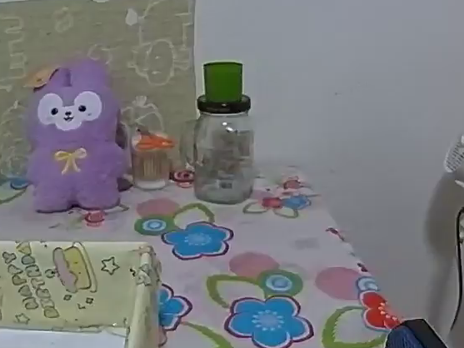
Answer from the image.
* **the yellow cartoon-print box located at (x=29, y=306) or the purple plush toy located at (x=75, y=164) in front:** yellow cartoon-print box
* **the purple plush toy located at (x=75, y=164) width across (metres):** 0.129
